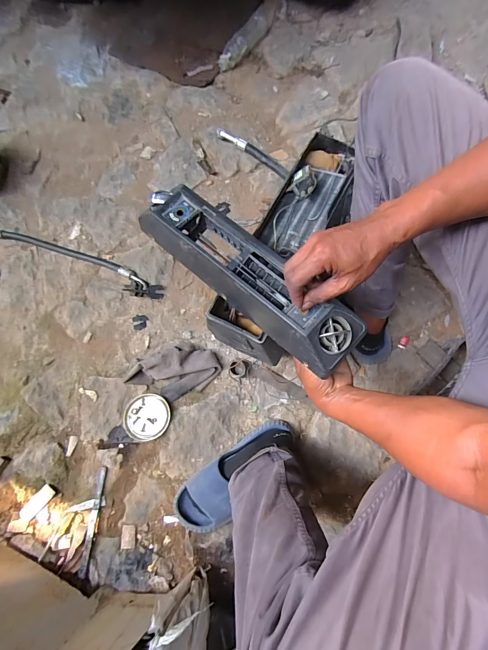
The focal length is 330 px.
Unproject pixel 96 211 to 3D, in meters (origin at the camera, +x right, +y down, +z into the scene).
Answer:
(-0.384, -0.292, 0.991)

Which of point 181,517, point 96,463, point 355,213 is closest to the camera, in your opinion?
point 355,213

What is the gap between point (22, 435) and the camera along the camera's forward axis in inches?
31.48

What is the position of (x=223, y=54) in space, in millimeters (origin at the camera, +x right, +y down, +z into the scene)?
(-45, -796, 1106)

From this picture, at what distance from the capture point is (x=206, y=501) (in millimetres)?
641

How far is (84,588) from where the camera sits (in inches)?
25.72

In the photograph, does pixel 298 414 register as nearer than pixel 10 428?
Yes

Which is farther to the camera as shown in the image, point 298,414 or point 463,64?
point 463,64

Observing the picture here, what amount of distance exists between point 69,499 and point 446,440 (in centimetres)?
78.3

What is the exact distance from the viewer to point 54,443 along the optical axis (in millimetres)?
787

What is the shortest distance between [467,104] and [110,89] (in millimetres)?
1083

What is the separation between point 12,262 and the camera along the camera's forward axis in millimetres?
980

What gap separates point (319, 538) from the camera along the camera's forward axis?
383mm

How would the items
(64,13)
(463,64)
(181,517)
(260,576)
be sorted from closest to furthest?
(260,576)
(181,517)
(463,64)
(64,13)

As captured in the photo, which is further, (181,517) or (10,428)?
(10,428)

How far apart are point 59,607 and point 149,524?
19.1cm

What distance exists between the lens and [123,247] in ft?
3.166

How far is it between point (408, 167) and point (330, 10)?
103.1 cm

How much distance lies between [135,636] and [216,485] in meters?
0.259

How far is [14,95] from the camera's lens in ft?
3.797

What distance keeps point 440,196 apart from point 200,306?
2.046ft

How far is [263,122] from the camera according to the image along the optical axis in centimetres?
105.6

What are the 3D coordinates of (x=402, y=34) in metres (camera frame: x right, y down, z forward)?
(0.472, -0.835, 1.015)
